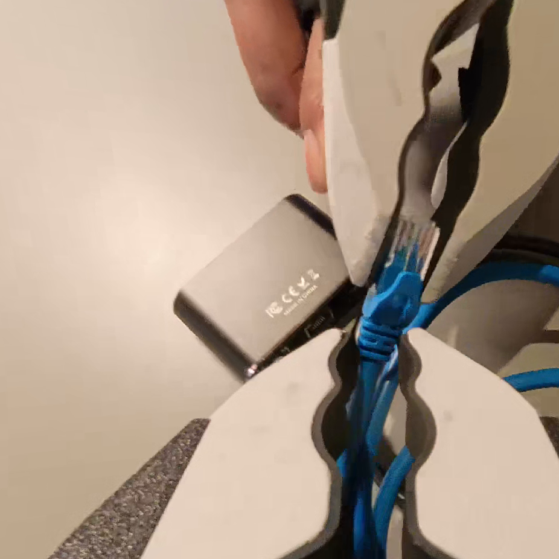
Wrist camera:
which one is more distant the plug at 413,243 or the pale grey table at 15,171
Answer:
pale grey table
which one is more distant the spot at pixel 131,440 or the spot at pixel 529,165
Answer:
spot at pixel 131,440
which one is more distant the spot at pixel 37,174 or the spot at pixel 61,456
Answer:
spot at pixel 37,174
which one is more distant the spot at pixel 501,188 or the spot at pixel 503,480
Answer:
spot at pixel 501,188
